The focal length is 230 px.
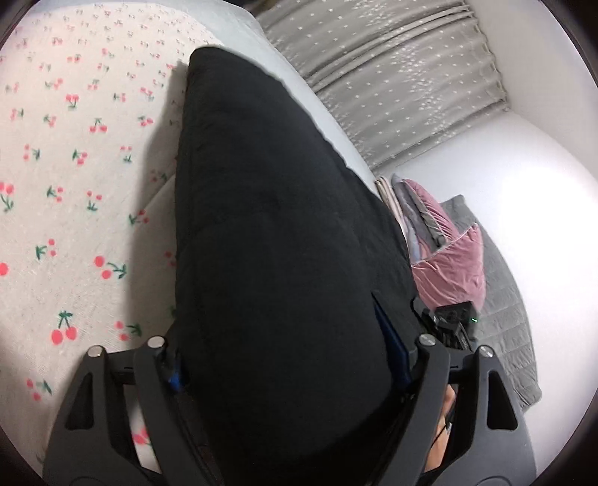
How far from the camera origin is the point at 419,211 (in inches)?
40.70

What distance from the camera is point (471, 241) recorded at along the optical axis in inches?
25.92

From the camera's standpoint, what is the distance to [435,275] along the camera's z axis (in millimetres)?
725

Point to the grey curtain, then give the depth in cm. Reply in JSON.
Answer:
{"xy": [392, 75], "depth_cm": 167.9}

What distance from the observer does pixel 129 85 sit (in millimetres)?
119

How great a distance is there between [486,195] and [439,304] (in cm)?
150.2

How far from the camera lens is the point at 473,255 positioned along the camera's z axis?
658mm

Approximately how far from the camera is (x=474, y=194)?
61.10 inches

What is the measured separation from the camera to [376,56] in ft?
5.071

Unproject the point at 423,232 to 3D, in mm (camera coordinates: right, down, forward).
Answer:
(615, -46, 963)

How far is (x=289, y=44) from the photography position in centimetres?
145.3

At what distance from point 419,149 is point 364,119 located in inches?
28.99

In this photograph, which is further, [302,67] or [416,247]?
[302,67]

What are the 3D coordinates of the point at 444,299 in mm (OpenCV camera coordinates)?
(574, 216, 715)

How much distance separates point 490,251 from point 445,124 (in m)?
1.704

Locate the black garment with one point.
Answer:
(277,239)

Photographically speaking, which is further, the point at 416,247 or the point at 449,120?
the point at 449,120

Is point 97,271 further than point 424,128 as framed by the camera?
No

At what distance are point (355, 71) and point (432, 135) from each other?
115.3cm
